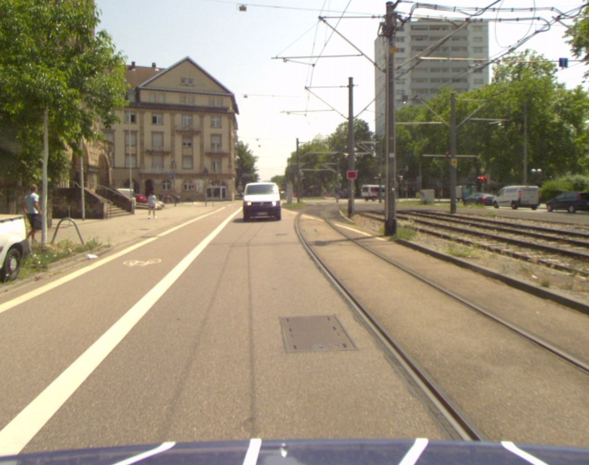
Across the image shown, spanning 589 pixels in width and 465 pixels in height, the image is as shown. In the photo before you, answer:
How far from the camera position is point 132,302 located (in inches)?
296

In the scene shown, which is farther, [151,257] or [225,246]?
[225,246]

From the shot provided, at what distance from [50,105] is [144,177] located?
69638 mm

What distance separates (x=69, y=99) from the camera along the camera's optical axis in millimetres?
10283

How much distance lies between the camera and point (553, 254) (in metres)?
13.4

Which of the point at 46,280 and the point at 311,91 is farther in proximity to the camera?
the point at 311,91

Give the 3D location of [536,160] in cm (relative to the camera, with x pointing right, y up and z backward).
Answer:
(3533, 1091, -7536)

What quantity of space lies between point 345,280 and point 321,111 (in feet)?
63.5

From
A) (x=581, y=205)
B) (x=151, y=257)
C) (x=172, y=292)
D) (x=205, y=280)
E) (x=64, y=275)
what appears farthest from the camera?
(x=581, y=205)

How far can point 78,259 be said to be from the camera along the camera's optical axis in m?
11.6

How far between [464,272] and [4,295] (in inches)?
317

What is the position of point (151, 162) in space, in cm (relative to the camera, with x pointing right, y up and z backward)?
(-2368, 1133, -7718)

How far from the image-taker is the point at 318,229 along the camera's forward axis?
1884 centimetres

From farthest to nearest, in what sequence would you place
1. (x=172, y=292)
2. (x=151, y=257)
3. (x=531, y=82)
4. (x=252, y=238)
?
(x=531, y=82) > (x=252, y=238) > (x=151, y=257) > (x=172, y=292)

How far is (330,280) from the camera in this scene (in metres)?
9.00

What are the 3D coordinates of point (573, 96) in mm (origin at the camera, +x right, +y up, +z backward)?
(40128, 20084, -73847)

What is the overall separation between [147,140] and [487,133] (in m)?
52.0

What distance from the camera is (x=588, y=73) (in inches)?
1654

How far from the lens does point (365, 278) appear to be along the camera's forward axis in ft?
29.5

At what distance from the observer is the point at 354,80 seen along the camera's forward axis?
26.3 metres

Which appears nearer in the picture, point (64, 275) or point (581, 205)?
point (64, 275)

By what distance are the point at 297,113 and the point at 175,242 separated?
518 inches

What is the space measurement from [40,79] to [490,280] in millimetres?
9471
